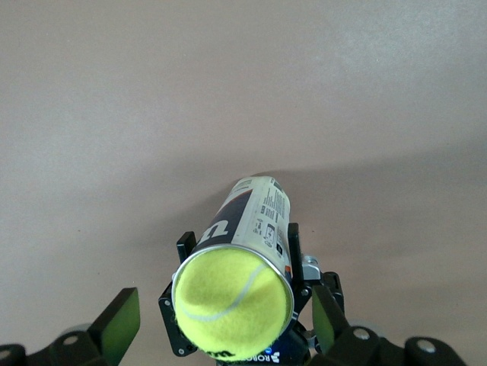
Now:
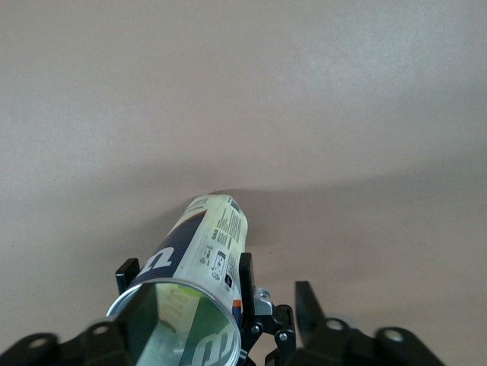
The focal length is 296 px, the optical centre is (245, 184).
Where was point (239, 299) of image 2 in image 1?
[289, 265]
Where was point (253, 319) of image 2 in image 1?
[303, 284]
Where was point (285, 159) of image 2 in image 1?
[325, 139]
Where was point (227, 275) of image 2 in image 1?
[278, 244]
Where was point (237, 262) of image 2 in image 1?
[285, 233]
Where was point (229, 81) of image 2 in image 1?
[266, 66]
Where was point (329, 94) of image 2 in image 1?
[367, 70]
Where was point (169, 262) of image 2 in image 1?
[225, 232]
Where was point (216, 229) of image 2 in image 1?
[263, 205]
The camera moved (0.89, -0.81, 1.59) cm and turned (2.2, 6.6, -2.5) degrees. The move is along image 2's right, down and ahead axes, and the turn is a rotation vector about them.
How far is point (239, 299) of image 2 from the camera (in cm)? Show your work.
In image 1: (289, 265)
Lens distortion: small
Corrected for the turn = (289, 265) rotated by (-2.2, -6.6, 2.5) degrees = (251, 278)
Shift in y = 278 - 299 = -21 px
Pixels from centre = 278 - 184 = 94 px
Depth = (focal length · move down - pixels from centre · move ahead) / shift = (296 · (-0.81) - 94 · 1.59) / (-21) = (-239.76 - 149.46) / (-21) = -389.22 / (-21) = 18.5 cm
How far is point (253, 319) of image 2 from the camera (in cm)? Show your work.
In image 1: (303, 284)
Lens distortion: small
Corrected for the turn = (303, 284) rotated by (-2.2, -6.6, 2.5) degrees = (264, 297)
Shift in y = 297 - 319 = -22 px
Pixels from centre = 297 - 184 = 113 px
Depth = (focal length · move down - pixels from centre · move ahead) / shift = (296 · (-0.81) - 113 · 1.59) / (-22) = (-239.76 - 179.67) / (-22) = -419.43 / (-22) = 19.1 cm
